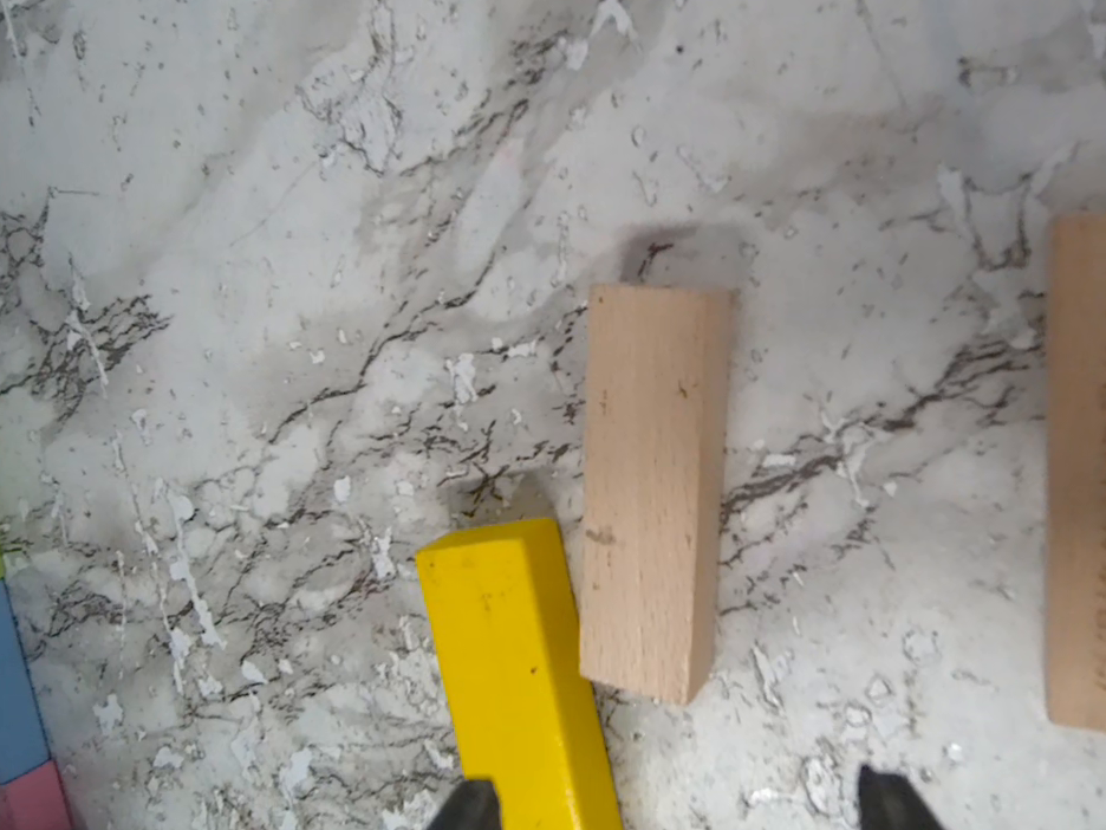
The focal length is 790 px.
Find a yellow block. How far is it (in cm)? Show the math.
Location: (500, 601)
Opposite edges: (462, 770), (603, 739)
Span in the image = √((603 - 462)² + (770 - 739)²) = 144 px
True span ≈ 3.2 cm
Depth = focal length · true span / span in the image = 790 · 3.2 / 144 = 17.6 cm
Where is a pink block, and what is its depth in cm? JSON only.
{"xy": [19, 812], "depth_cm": 25.8}
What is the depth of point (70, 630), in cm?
25.6
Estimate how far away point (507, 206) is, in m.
0.17
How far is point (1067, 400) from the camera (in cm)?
12.1
